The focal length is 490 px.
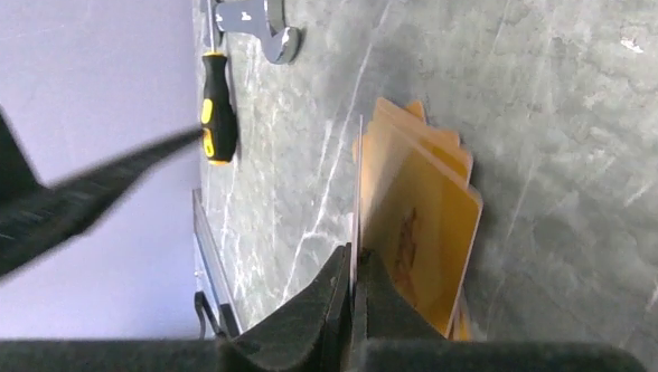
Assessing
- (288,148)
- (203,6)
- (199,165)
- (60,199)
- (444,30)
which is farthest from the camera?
(199,165)

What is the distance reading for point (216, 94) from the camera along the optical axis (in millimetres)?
378

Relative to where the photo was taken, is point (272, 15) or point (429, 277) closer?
point (429, 277)

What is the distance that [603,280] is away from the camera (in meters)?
0.092

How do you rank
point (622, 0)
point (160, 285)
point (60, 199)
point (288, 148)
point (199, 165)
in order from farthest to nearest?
point (160, 285)
point (199, 165)
point (288, 148)
point (60, 199)
point (622, 0)

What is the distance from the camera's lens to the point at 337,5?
0.192 metres

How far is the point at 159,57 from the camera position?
559 mm

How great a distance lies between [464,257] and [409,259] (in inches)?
1.08

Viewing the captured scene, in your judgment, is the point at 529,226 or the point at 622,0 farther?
the point at 529,226

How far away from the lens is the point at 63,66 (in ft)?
1.741

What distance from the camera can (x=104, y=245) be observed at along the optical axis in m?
0.672

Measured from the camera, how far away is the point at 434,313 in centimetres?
14.0

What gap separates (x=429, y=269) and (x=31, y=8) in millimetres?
508

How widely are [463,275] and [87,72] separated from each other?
0.525m

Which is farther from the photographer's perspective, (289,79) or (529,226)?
(289,79)

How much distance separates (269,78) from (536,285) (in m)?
0.216

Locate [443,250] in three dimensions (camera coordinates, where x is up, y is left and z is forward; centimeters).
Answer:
(-1.8, -3.3, 13.5)

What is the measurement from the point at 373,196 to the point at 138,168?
0.077 meters

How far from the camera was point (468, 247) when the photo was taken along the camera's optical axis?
0.126m

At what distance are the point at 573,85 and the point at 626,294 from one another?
0.042 meters

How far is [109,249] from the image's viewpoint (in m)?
0.679

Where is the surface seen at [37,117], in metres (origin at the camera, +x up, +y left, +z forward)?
(0.072, 0.308, 0.548)

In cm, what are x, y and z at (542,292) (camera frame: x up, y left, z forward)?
(-2.5, -5.0, 10.8)
